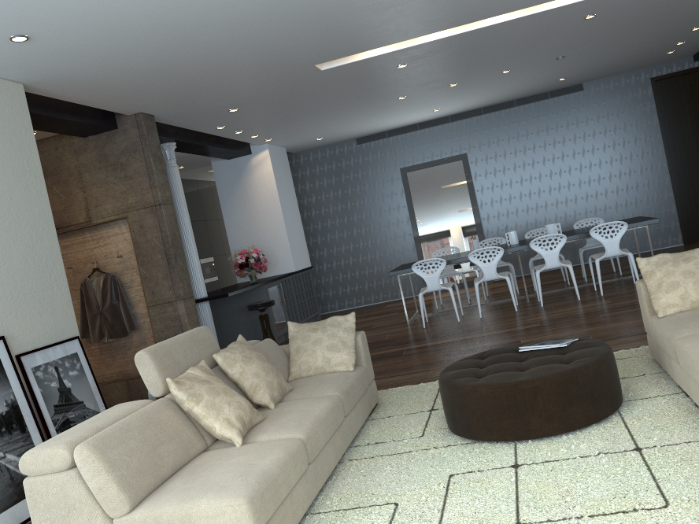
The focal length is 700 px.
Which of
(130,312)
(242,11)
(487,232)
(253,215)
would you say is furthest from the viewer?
(487,232)

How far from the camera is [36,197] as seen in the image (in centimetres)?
537

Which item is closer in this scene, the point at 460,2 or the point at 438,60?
the point at 460,2

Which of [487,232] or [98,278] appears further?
[487,232]

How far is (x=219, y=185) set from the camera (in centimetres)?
1120

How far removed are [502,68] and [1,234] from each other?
250 inches

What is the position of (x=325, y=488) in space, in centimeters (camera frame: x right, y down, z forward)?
(-13, 120, 372)

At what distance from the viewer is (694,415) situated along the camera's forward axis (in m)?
3.56

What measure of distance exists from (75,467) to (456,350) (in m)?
4.35

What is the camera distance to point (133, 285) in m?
7.50

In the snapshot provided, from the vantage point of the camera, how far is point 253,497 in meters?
2.84

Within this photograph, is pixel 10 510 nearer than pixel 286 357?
Yes

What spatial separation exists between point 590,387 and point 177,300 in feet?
15.5

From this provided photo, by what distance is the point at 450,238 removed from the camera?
12.1 meters

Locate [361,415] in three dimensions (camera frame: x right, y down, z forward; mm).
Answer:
(82, 1026, 4677)

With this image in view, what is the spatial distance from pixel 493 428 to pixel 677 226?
29.7ft

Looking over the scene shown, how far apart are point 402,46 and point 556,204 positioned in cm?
594

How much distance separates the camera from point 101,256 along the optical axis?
24.8ft

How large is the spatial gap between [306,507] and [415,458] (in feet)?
2.51

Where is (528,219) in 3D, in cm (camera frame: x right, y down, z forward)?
(309, -73, 1194)

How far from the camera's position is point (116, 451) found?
9.97 ft

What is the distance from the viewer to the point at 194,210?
521 inches

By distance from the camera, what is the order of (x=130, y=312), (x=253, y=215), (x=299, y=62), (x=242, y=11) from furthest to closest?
(x=253, y=215)
(x=130, y=312)
(x=299, y=62)
(x=242, y=11)
